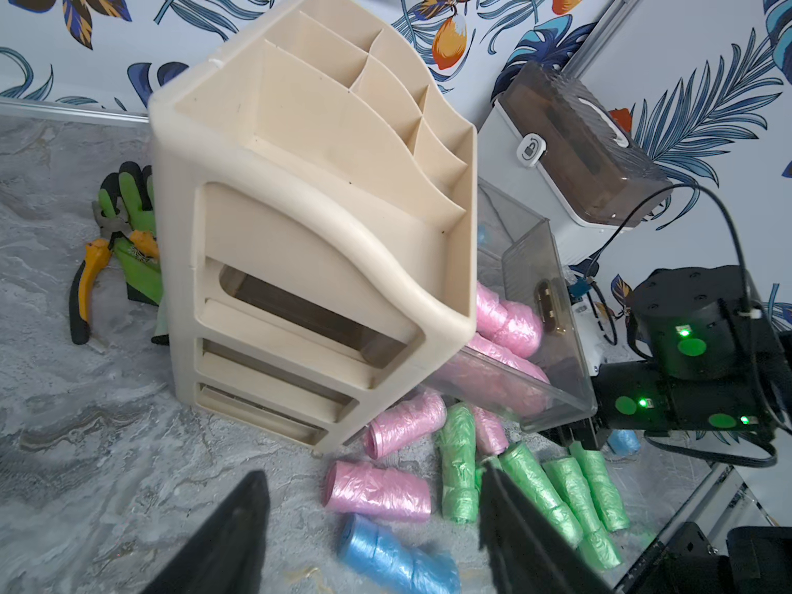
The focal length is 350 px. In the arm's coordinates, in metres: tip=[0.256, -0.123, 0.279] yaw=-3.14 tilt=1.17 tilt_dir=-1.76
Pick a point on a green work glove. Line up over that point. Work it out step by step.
Green work glove: pixel (135, 257)
Spot straight below the gripper: (251, 550)
Offset right in the image ≈ -0.172 m
Offset up in the image ≈ 0.237 m
Image right, in the arm's axes = (cos(yaw), sin(yaw)) = (cos(-3.14), sin(-3.14)) = (-1.000, -0.002)
Image up, in the arm's axes = (-sin(yaw), cos(yaw)) = (0.002, -1.000)
Move = offset right × image right + offset up × image up = -0.172 × (-1.000, -0.002) + 0.237 × (0.002, -1.000) = (0.172, -0.237) m
New position = tip + move = (0.256, -0.123) + (0.172, -0.237) = (0.428, -0.360) m
Distance to move = √(0.172² + (-0.237)²) = 0.293 m
Already lined up (within 0.02 m)? 0.293 ≥ 0.02, so no
